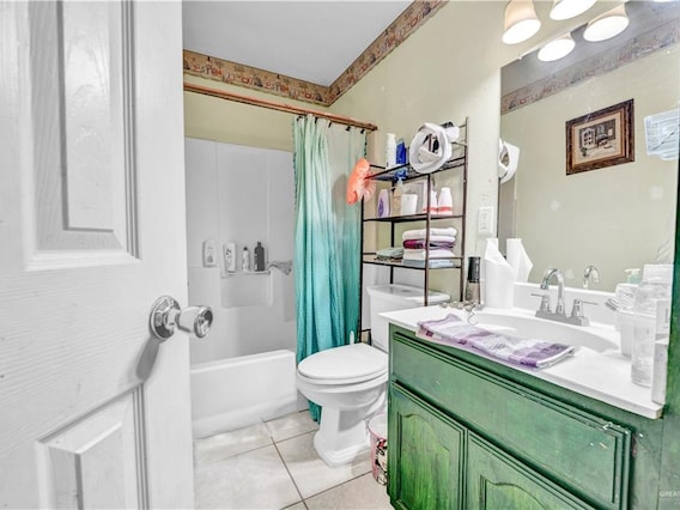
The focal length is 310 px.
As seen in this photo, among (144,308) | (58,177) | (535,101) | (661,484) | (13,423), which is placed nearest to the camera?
(13,423)

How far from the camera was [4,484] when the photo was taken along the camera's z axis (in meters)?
0.28

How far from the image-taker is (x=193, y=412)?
1667mm

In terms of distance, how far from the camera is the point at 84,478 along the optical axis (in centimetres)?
36

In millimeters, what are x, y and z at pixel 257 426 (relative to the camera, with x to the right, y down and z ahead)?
(-475, 1000, 1793)

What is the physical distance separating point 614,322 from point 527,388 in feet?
1.57

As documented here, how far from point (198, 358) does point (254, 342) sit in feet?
1.36

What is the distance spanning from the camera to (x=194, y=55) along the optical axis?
7.21 feet

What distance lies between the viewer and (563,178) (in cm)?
109

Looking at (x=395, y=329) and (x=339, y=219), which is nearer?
(x=395, y=329)

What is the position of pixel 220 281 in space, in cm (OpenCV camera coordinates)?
(-93, 21, 242)

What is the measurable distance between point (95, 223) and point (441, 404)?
96 centimetres

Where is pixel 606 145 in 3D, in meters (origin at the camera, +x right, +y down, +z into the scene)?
(0.86, -0.35, 0.97)

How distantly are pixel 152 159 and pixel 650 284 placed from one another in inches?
38.3

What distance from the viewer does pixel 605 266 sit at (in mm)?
985

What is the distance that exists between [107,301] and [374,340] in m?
1.58

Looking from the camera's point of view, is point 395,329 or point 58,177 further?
point 395,329

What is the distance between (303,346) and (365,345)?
400 mm

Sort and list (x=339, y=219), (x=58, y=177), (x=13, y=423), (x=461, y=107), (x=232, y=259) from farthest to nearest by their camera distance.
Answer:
(x=232, y=259) > (x=339, y=219) > (x=461, y=107) > (x=58, y=177) > (x=13, y=423)

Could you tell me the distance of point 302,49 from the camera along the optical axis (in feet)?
6.99

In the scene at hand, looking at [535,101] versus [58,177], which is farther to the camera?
[535,101]

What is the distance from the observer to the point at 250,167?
2460 millimetres

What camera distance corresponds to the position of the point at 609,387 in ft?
1.92
